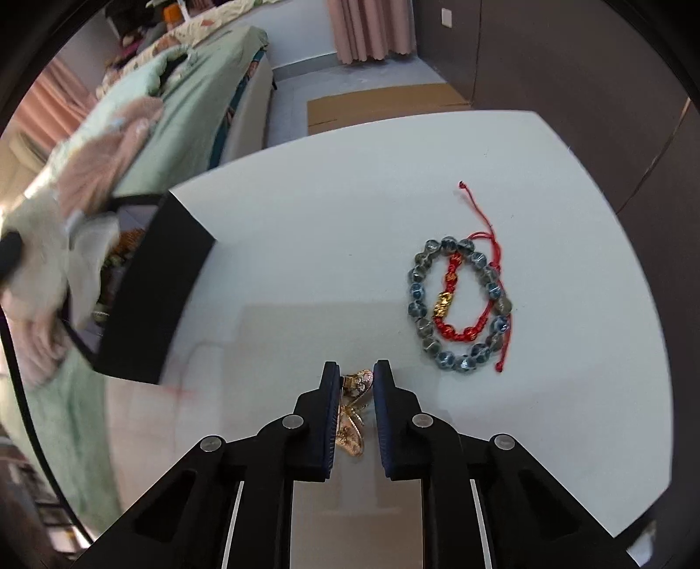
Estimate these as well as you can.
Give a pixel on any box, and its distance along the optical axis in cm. <145, 289>, 13 cm
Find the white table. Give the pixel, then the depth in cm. <306, 245>, 17 cm
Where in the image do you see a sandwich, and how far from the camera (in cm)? There isn't a sandwich in this view.
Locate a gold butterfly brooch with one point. <352, 420>
